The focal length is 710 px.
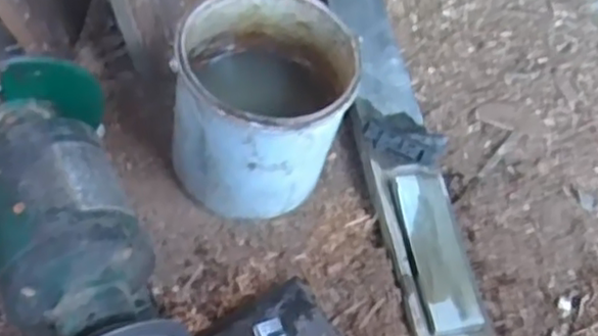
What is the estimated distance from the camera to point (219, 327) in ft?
2.157

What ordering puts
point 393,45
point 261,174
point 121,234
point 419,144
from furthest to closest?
1. point 393,45
2. point 419,144
3. point 261,174
4. point 121,234

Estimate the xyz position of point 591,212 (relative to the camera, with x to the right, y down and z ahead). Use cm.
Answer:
(33.7, 5.2, 84.8)

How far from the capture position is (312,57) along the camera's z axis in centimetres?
78.9

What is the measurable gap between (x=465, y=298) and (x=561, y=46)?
1.540 ft

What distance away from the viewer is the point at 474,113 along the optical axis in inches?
36.00

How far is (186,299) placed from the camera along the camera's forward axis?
708 mm

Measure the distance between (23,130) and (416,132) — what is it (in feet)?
1.451

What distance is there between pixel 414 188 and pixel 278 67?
199 millimetres

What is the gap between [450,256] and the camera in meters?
0.735

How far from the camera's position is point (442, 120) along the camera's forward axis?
90.5cm

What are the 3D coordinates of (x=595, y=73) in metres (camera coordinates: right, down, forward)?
(0.402, -0.129, 1.002)

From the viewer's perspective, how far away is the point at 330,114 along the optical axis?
2.173 ft

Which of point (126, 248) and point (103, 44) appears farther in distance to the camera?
point (103, 44)

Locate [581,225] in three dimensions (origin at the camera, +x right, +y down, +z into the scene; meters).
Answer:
(0.321, 0.066, 0.837)

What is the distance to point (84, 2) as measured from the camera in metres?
0.919

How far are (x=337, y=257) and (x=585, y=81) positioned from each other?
0.460m

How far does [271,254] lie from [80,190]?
0.262 metres

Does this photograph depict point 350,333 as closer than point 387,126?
Yes

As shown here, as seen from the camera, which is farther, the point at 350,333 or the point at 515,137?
the point at 515,137

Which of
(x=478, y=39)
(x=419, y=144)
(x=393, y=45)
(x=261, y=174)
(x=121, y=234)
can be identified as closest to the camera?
(x=121, y=234)

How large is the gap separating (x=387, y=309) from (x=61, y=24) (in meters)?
0.507

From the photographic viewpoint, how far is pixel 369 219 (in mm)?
796
